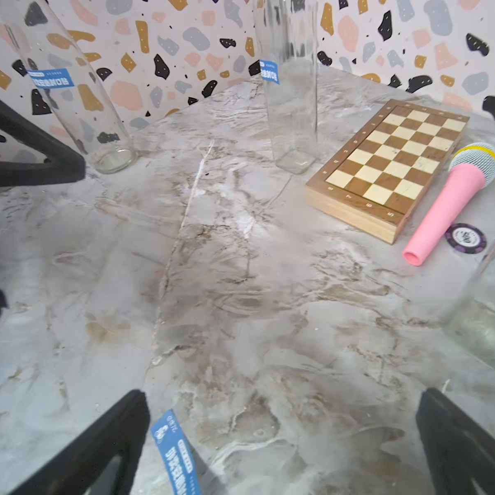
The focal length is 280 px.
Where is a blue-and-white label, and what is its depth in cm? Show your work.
Location: (54, 78)
Opposite edges: (32, 80), (70, 77)
Apparent size = √((70 − 32)² + (80 − 77)²) = 38 px
Real size ≈ 5.0 cm
Distance = focal length × real size ÷ apparent size = 280 × 5.0 ÷ 38 = 36.8 cm
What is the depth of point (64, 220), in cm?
40.1
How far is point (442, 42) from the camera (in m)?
0.480
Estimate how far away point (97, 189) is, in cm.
43.8
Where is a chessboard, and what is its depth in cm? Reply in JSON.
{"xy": [368, 188], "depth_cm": 32.8}
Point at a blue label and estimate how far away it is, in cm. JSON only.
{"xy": [167, 432], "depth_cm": 22.3}
